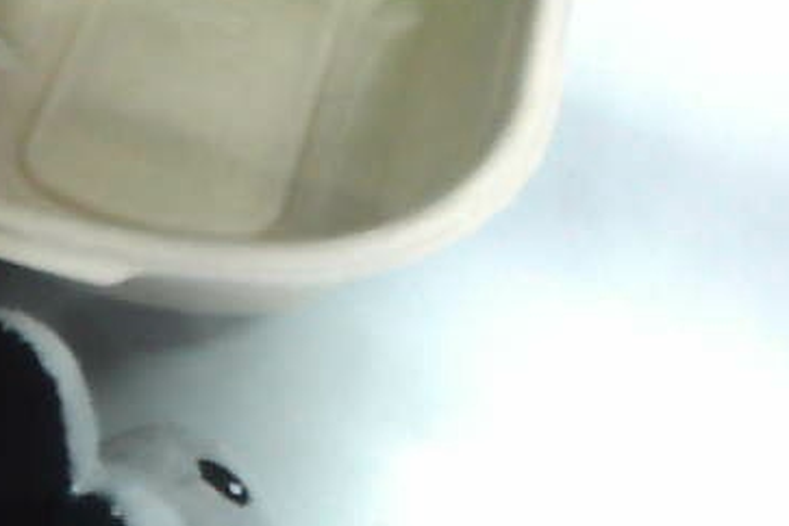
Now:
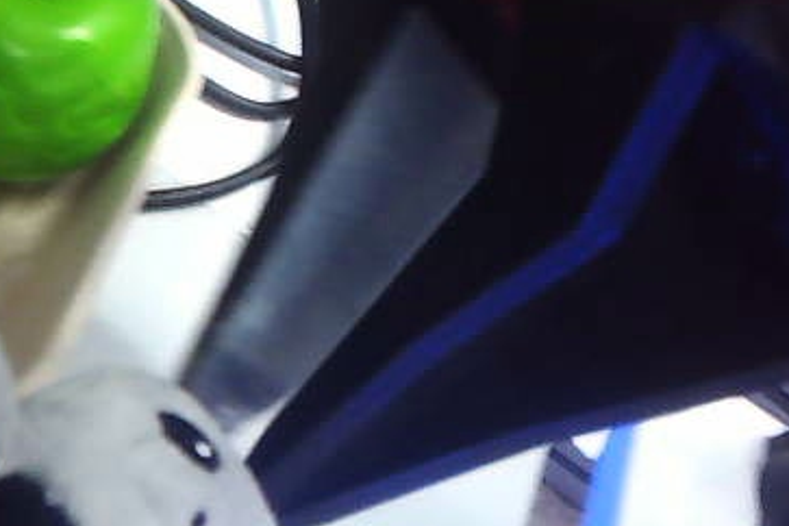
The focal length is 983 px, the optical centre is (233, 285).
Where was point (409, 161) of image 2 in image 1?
out of view
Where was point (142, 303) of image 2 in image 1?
[579, 34]
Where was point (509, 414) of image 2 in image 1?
out of view
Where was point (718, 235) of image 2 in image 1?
out of view
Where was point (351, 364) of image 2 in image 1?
out of view
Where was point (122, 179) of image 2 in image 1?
out of view
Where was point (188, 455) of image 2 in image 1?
moved
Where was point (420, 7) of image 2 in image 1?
out of view
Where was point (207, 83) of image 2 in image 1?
out of view
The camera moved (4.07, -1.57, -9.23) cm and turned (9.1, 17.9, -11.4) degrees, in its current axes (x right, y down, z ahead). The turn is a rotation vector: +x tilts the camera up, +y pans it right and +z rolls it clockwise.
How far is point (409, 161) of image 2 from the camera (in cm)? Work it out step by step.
Same point in image 1: out of view, so can't triangulate
Depth by eye: about 14.2 cm
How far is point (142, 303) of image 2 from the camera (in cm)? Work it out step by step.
Same point in image 1: (579, 34)
Lens distortion: small
Corrected for the turn = (579, 34) rotated by (-9.1, -17.9, 11.4) degrees = (280, 243)
Parallax in x = 280 - 142 = 138 px
Pixels from centre = 280 - 233 = 47 px
Depth = (focal length * move right - pixels from centre * move ahead) / parallax = (983 * 4.07 - 47 * (-9.23)) / 138 = (4000.81 - (-433.81)) / 138 = 4434.62 / 138 = 32.1 cm
